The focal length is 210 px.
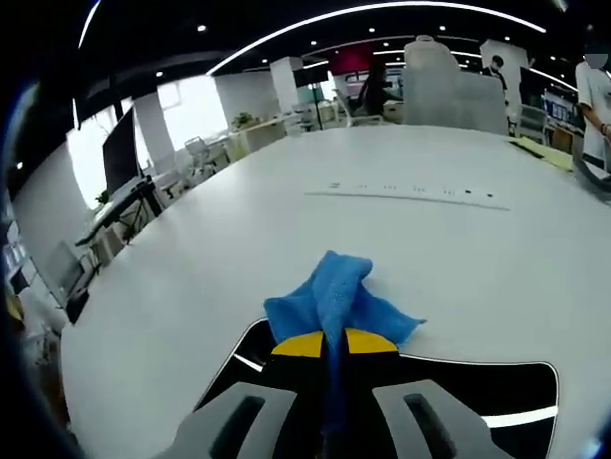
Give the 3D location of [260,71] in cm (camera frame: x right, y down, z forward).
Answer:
(-145.5, -473.8, 496.0)

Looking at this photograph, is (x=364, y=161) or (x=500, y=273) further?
(x=364, y=161)

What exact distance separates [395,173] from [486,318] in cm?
27.0

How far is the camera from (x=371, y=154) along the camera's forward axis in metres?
0.424

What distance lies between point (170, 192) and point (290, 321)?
401.4 centimetres

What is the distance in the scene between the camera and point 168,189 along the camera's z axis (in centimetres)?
319.2

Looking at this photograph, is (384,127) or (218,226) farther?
(384,127)

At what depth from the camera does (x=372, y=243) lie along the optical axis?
196mm

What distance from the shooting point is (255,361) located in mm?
120

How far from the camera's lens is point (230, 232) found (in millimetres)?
289

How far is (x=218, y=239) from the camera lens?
283 millimetres

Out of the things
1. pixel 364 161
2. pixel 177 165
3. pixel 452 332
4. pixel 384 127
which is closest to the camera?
pixel 452 332

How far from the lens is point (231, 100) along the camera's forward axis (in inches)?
178.86

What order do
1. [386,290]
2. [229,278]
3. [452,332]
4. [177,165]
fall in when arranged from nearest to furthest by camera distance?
[452,332] < [386,290] < [229,278] < [177,165]

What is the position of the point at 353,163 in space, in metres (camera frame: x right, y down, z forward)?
(0.093, -0.131, 0.399)

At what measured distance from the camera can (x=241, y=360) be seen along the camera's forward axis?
0.122 m

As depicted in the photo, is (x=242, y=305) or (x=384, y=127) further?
(x=384, y=127)

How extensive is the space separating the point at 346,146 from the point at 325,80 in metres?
3.156

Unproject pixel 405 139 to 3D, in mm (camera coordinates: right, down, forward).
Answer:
(266, -250, 495)

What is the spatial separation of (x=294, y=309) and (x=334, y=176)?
0.277 metres

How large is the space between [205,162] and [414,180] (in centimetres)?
392.8

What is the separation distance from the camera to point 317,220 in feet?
0.832

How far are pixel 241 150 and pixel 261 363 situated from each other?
3890mm
